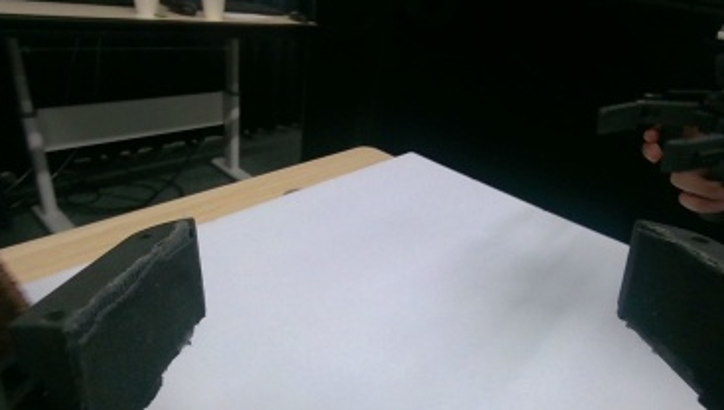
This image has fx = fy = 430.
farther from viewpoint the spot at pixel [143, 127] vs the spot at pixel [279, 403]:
spot at pixel [143, 127]
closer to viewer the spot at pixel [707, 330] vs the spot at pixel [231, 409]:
spot at pixel [707, 330]
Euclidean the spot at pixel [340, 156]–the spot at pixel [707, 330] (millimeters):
704
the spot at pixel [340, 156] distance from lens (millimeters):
762
